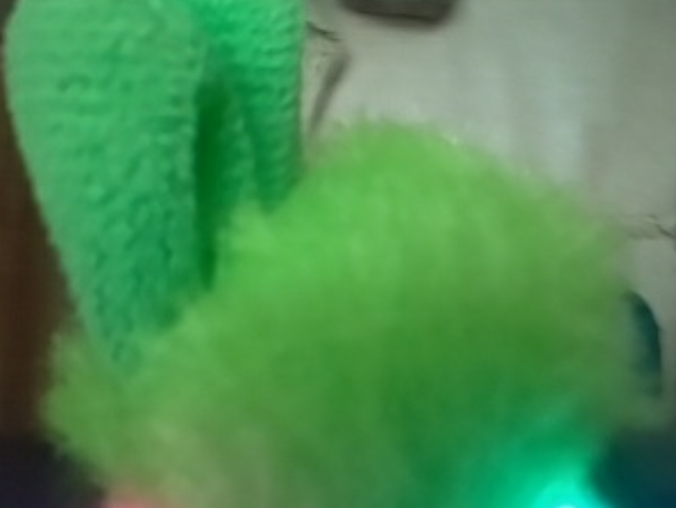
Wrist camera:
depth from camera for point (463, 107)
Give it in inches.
8.2 inches
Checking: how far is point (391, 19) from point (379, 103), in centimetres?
2.4 centimetres
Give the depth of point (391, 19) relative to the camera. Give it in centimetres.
20.9 centimetres
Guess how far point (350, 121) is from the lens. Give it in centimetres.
20.6 centimetres
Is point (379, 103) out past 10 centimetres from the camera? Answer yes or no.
yes
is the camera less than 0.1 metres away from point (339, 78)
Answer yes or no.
no
